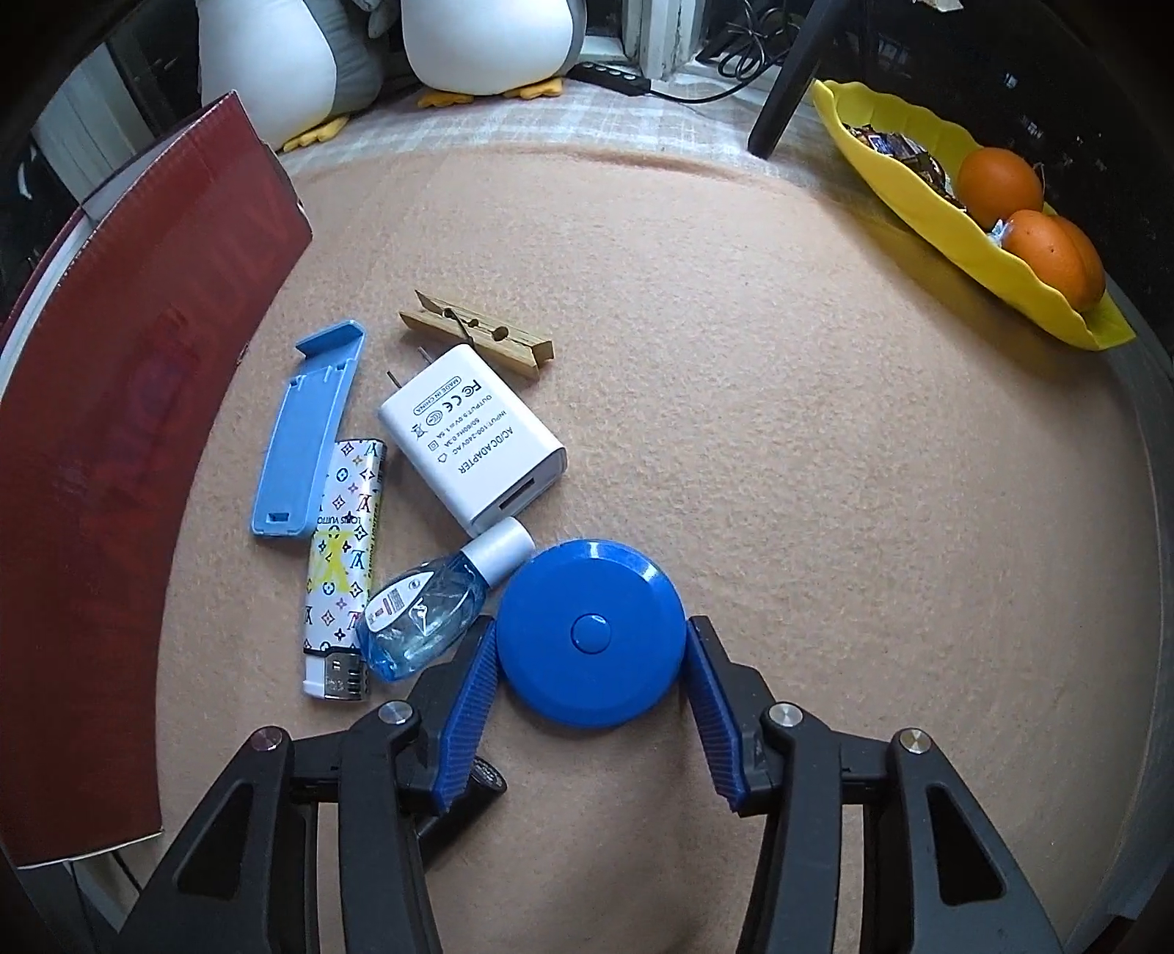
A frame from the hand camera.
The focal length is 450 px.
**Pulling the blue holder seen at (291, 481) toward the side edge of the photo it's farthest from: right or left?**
right

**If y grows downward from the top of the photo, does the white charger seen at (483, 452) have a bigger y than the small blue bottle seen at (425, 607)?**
no

